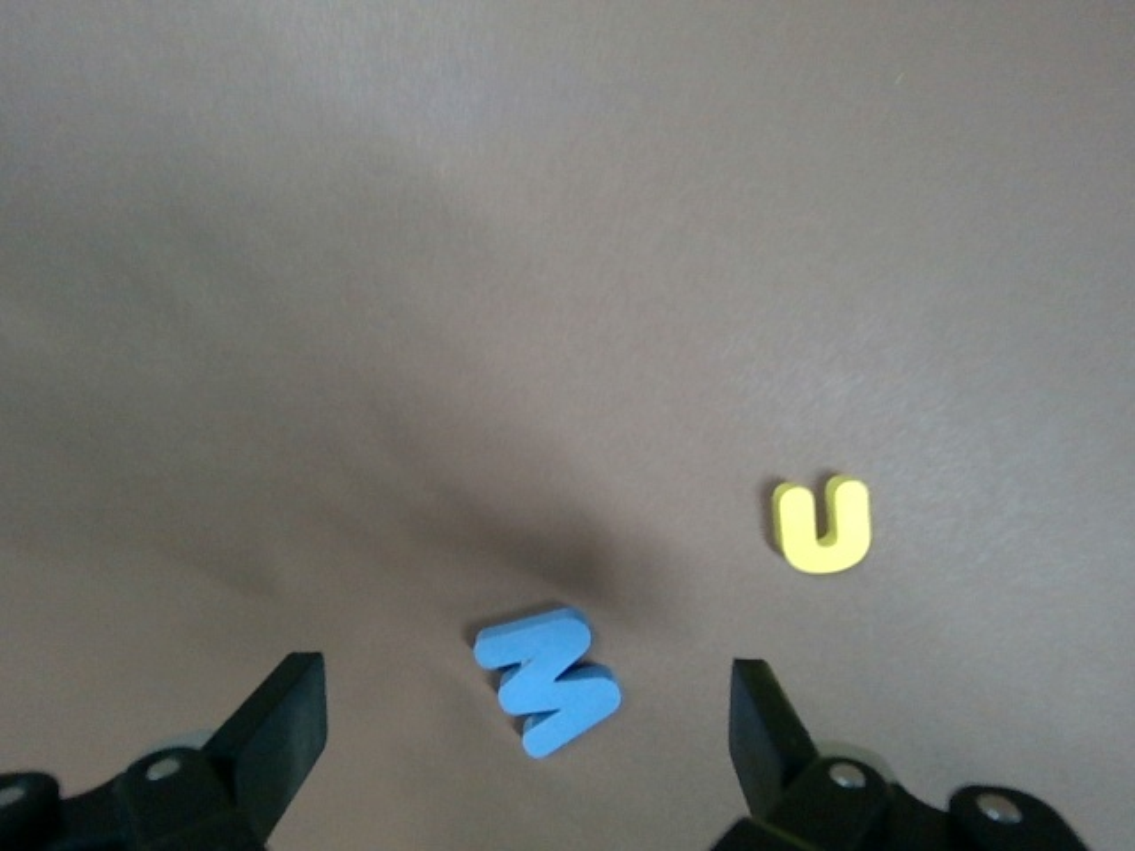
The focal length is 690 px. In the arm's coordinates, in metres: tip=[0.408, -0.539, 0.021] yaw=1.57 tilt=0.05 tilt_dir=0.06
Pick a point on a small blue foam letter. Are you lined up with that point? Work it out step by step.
Small blue foam letter: at (547, 681)
Where the gripper would land: (534, 652)
Error right in the image ≈ 0.003 m
Error up in the image ≈ -0.008 m
Image right, in the arm's axes = (cos(yaw), sin(yaw)) = (cos(1.57), sin(1.57)) = (0.001, 1.000)
Image up, in the arm's axes = (-sin(yaw), cos(yaw)) = (-1.000, 0.001)
Move = error right × image right + error up × image up = 0.003 × (0.001, 1.000) + (-0.008) × (-1.000, 0.001) = (0.008, 0.003) m
New position = tip + move = (0.408, -0.539) + (0.008, 0.003) = (0.416, -0.536) m
Distance to move = √(0.008² + 0.003²) = 0.009 m
Lined up (within 0.02 m)? 0.009 < 0.02, so yes
